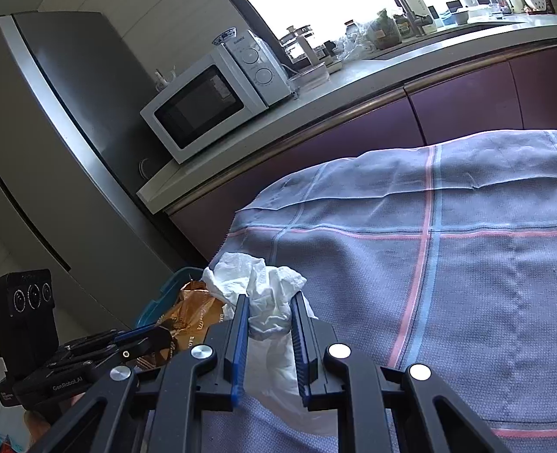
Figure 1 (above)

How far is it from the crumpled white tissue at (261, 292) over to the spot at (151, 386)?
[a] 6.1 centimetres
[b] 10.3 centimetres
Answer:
[a] 6.1 centimetres
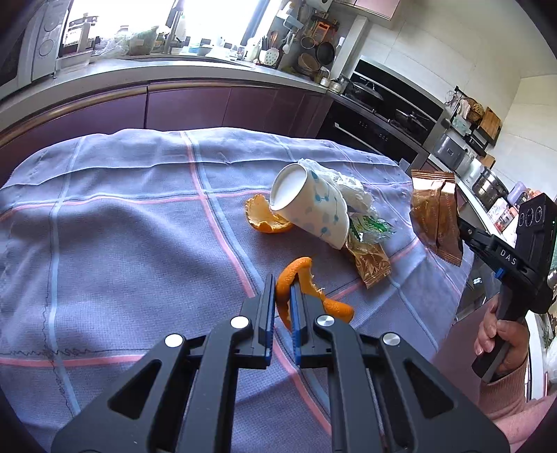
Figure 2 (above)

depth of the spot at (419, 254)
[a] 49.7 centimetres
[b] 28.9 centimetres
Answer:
[b] 28.9 centimetres
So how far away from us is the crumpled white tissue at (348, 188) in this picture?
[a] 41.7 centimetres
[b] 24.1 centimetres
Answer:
[b] 24.1 centimetres
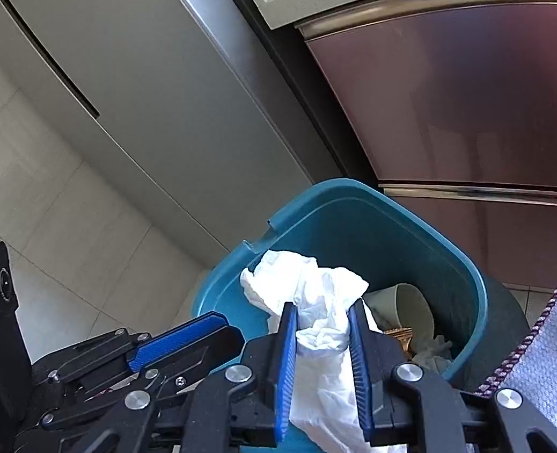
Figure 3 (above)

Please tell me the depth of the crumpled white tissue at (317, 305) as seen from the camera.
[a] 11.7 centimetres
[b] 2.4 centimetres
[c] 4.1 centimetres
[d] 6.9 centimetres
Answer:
[a] 11.7 centimetres
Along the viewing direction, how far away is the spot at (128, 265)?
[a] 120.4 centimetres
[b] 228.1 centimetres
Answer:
[a] 120.4 centimetres
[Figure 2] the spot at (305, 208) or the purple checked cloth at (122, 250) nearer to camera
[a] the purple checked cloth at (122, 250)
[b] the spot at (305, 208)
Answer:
[a] the purple checked cloth at (122, 250)
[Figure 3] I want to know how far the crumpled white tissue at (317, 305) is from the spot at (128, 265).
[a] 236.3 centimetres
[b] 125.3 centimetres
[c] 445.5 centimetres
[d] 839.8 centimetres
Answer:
[b] 125.3 centimetres
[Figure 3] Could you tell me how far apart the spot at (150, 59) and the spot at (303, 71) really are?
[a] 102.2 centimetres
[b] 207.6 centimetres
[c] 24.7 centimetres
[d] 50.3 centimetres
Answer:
[c] 24.7 centimetres
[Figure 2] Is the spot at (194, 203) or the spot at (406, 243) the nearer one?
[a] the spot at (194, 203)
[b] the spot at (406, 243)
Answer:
[a] the spot at (194, 203)
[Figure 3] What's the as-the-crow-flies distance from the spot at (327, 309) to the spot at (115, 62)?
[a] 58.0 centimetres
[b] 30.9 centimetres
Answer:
[a] 58.0 centimetres
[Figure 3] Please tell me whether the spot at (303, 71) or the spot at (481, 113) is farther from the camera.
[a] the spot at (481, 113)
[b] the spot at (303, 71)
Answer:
[b] the spot at (303, 71)
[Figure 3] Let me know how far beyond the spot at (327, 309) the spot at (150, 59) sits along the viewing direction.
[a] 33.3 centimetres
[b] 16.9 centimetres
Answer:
[a] 33.3 centimetres
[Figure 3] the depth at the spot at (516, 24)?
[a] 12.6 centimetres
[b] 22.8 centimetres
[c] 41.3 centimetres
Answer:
[b] 22.8 centimetres
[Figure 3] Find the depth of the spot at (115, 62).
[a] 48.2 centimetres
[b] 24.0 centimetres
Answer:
[a] 48.2 centimetres
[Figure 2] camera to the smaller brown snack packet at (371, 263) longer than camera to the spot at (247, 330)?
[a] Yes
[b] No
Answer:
[a] Yes
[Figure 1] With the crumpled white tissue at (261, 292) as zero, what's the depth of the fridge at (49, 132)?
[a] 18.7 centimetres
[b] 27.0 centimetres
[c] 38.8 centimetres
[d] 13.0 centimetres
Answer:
[c] 38.8 centimetres
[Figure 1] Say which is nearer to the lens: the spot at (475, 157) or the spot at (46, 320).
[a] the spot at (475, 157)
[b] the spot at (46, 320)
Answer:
[b] the spot at (46, 320)
